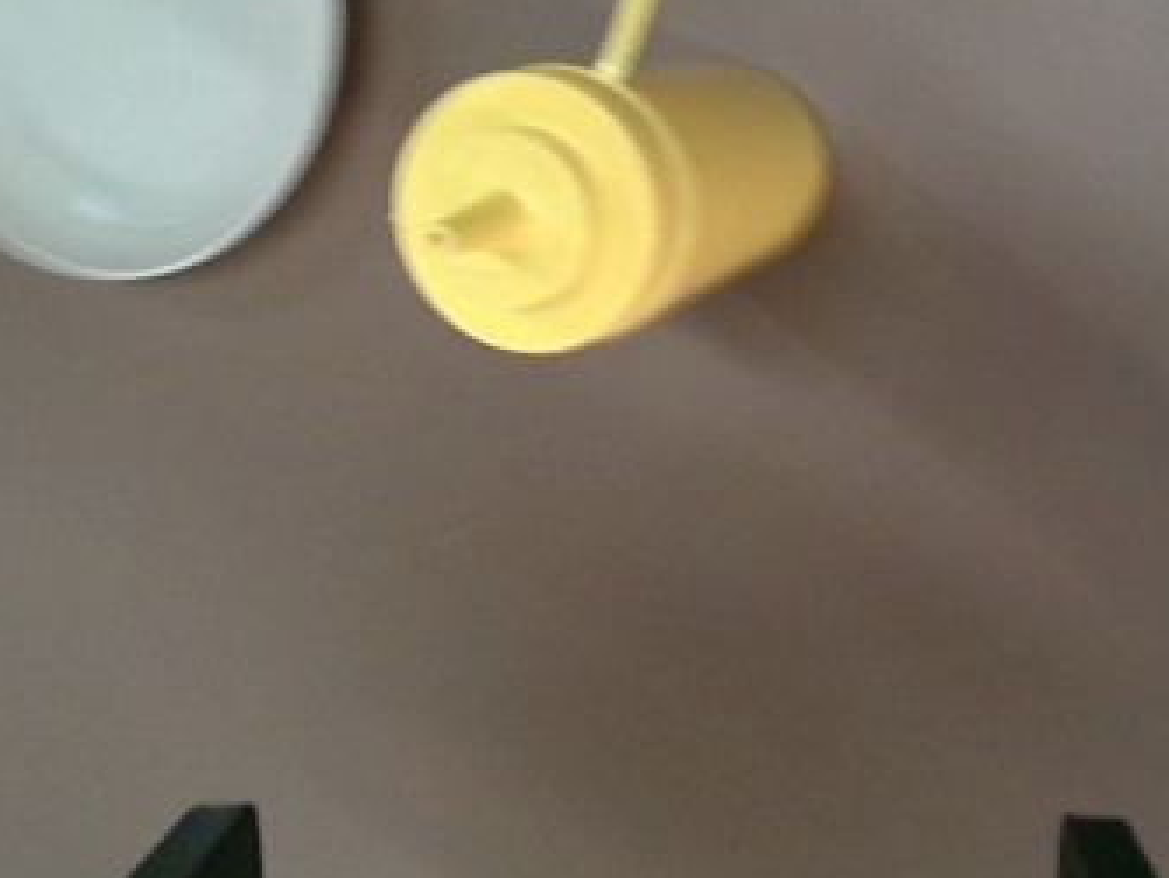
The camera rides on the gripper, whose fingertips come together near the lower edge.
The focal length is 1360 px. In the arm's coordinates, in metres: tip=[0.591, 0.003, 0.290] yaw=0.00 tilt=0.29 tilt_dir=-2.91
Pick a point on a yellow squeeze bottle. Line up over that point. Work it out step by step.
Yellow squeeze bottle: pixel (568, 194)
Spot straight below the gripper: (965, 383)
Gap right in the image ~ -0.062 m
Gap up in the image ~ 0.071 m
Image right, in the arm's axes = (cos(yaw), sin(yaw)) = (cos(0.00), sin(0.00)) = (1.000, 0.000)
Image up, in the arm's axes = (-sin(yaw), cos(yaw)) = (0.000, 1.000)
Move = gap right * image right + gap up * image up = -0.062 * (1.000, 0.000) + 0.071 * (0.000, 1.000) = (-0.062, 0.071) m
Target = tip + move = (0.591, 0.003) + (-0.062, 0.071) = (0.529, 0.074) m
Distance to move = sqrt((-0.062)**2 + 0.071**2) = 0.094 m
Lined up before the move (within 0.02 m)? 0.094 >= 0.02, so no
